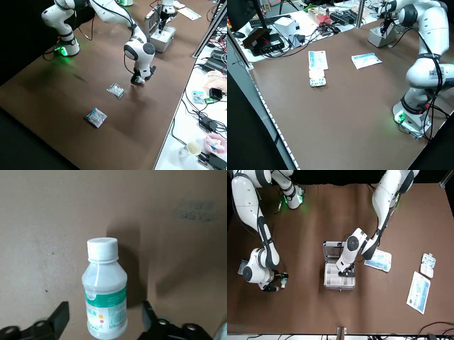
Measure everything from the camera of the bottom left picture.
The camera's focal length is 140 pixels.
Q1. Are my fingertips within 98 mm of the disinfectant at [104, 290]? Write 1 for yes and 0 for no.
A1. 1

